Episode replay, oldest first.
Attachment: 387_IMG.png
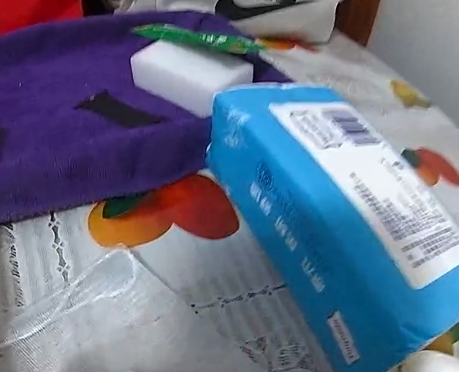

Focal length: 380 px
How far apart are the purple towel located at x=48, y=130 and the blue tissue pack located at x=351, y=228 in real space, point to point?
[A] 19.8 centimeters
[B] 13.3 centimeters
A
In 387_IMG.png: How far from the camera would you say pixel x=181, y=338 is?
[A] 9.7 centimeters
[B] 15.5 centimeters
B
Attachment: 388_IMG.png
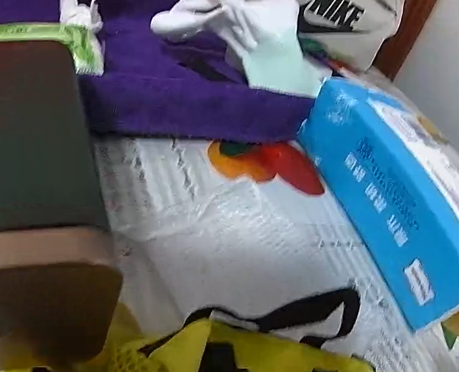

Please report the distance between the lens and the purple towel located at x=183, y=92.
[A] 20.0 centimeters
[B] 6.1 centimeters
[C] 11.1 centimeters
A
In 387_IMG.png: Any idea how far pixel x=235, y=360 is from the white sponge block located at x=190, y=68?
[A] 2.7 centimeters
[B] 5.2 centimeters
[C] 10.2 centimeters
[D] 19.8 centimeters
D
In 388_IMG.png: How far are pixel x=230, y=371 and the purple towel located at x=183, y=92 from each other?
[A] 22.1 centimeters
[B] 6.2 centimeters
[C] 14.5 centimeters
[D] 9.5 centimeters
C
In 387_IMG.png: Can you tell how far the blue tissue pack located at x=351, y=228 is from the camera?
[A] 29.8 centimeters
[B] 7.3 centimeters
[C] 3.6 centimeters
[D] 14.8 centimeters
D
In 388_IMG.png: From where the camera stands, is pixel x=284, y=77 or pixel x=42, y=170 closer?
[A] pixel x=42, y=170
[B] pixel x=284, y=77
A
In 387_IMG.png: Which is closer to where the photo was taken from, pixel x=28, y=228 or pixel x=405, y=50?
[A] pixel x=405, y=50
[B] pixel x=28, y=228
B
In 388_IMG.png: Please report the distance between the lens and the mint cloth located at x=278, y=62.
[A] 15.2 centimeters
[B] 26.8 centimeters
B
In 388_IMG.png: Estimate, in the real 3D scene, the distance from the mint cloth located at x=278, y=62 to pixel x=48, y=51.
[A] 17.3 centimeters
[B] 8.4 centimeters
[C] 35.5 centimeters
A
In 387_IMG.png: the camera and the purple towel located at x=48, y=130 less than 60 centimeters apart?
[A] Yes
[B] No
A
